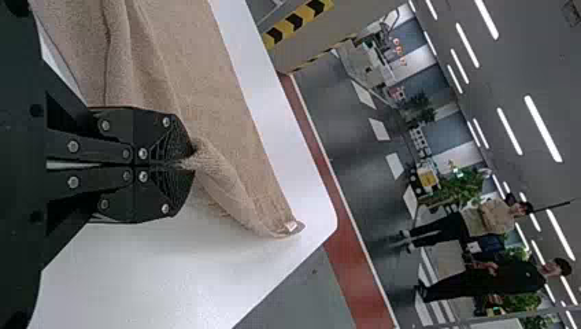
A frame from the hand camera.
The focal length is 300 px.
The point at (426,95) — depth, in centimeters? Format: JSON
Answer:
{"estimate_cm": 1370.2}
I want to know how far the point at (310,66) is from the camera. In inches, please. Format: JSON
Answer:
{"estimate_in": 163.4}
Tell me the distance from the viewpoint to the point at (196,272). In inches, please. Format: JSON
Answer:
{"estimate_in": 10.8}
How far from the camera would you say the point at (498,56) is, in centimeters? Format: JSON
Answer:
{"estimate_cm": 569.1}
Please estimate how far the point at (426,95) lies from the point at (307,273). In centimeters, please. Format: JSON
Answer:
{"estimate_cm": 1375.2}
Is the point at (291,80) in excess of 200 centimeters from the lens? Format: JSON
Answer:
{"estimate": true}
